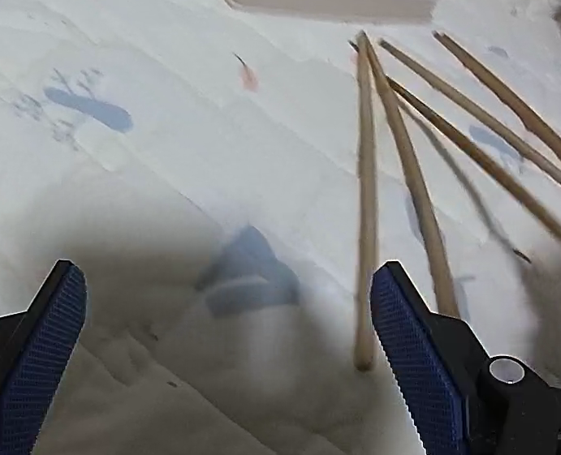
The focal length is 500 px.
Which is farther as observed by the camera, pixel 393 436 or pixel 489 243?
pixel 489 243

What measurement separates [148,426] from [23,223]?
93mm

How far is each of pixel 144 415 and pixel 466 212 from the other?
0.193 meters

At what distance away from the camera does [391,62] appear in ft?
1.087

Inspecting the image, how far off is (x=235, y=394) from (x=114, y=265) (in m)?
0.066

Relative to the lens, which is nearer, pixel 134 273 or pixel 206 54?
pixel 134 273

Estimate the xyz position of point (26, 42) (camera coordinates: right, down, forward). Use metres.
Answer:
(-0.140, -0.099, 0.237)

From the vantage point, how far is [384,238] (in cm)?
23.3

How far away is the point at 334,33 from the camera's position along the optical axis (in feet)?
1.094

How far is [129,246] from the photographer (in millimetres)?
191

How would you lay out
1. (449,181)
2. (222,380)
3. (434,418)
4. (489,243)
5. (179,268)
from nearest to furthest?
(434,418), (222,380), (179,268), (489,243), (449,181)

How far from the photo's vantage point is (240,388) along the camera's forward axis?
0.560ft

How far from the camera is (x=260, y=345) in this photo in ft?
0.601

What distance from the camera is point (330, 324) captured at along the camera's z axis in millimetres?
197

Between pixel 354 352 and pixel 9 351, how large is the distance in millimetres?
140

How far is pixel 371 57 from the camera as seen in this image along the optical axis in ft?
1.047

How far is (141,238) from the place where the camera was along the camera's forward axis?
0.639 feet

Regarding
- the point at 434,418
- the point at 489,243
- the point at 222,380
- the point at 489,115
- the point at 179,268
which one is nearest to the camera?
the point at 434,418

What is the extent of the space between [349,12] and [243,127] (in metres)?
0.164

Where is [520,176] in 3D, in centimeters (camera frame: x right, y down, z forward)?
(15.5, -2.7, 29.6)

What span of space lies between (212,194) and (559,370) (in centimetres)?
19.0

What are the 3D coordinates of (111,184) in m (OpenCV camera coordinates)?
(-0.072, -0.017, 0.204)

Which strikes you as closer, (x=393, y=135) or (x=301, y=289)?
(x=301, y=289)
